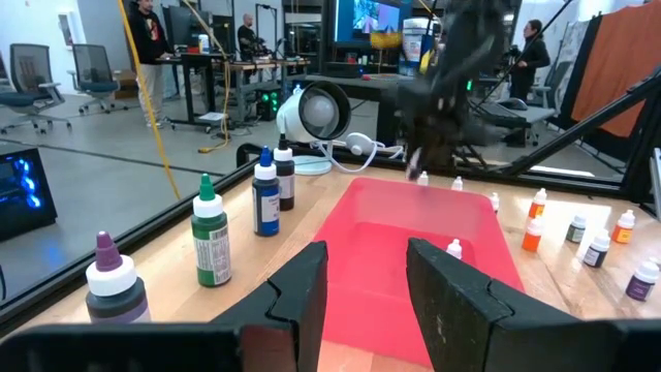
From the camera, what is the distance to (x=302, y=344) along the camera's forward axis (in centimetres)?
6.5

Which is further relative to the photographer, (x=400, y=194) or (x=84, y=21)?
(x=84, y=21)

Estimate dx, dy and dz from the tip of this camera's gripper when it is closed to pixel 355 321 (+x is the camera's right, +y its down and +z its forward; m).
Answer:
(0.008, 0.085, 0.154)

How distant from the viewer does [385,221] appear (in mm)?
477

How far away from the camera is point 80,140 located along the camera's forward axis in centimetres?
350.8

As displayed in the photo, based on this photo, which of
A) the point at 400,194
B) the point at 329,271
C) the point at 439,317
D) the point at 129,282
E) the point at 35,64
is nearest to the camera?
the point at 439,317

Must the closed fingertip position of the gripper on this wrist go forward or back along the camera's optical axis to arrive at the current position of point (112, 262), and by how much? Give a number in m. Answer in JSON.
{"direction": "forward", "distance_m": 0.110}

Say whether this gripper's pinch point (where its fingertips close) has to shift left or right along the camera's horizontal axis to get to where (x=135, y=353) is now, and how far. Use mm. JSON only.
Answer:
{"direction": "left", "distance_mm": 31}

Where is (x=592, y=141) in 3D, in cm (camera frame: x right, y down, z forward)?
(297.5, -56.6, 380.2)

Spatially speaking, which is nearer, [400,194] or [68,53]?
[400,194]

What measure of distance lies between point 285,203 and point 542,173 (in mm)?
549

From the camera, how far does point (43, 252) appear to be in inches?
67.20

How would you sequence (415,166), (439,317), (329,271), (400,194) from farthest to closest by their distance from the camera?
(415,166) → (400,194) → (329,271) → (439,317)

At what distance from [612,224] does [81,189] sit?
9.778 feet

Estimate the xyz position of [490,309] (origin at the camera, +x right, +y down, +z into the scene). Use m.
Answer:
(0.029, 0.022, 0.061)

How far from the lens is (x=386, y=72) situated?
1.283 meters

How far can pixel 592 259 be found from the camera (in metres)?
0.415

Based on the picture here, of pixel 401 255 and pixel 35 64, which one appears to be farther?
pixel 35 64

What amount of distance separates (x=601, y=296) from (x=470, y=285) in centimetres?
40.4

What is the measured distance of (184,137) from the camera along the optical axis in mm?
3536

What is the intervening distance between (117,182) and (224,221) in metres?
2.743

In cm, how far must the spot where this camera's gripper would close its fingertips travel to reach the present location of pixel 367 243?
33.8

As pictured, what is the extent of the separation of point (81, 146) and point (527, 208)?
4015mm

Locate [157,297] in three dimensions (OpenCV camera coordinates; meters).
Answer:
(-0.176, 0.107, 0.332)

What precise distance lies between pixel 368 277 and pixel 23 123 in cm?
492.2

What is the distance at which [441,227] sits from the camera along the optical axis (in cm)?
45.3

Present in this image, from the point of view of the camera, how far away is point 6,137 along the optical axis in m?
3.343
